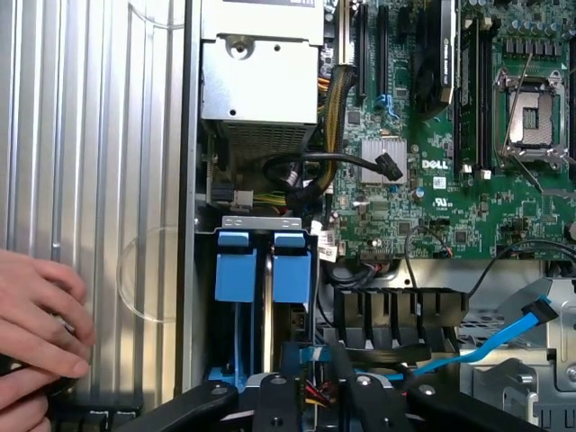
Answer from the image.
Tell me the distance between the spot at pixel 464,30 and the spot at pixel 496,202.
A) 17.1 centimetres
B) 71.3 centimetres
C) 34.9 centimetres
A
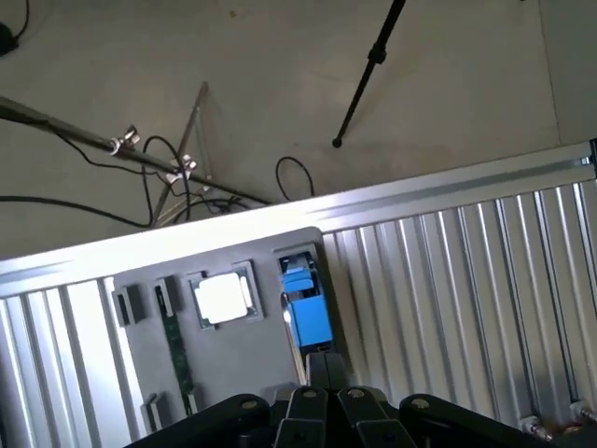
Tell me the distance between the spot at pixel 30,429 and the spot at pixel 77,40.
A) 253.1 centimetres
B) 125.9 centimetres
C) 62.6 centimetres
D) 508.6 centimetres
B
